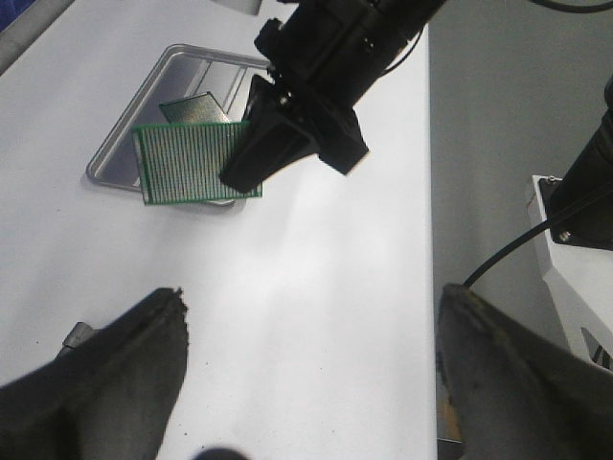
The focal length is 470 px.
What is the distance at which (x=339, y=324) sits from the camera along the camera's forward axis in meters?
0.370

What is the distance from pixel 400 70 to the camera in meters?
0.596

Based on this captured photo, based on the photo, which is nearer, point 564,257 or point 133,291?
point 133,291

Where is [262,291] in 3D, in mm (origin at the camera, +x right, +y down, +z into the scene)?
(-36, 68, 384)

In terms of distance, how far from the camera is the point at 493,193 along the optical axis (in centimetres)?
149.4

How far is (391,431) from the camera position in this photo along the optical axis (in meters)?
0.323

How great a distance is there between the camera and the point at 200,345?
352mm

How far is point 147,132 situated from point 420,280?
249 millimetres

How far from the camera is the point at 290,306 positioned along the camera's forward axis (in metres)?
0.378

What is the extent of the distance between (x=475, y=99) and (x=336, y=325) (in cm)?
163.3

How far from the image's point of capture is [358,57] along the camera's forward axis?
25.9 centimetres

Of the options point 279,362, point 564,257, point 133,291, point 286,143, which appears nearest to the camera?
point 286,143

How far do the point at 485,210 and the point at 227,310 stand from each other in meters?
1.237

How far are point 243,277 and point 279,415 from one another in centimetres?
11.3

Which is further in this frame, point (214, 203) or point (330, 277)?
point (214, 203)

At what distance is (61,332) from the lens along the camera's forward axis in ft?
1.150

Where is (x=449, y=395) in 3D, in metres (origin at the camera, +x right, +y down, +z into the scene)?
(0.031, 0.041, 0.104)

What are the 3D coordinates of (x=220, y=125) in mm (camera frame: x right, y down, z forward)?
(-54, -52, 295)

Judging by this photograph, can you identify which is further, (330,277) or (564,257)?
(564,257)

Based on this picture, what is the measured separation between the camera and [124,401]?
0.081 m

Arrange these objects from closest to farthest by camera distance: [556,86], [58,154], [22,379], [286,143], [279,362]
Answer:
1. [22,379]
2. [286,143]
3. [279,362]
4. [58,154]
5. [556,86]

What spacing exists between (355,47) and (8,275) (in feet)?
1.057

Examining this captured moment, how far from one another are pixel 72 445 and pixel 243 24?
64.3cm
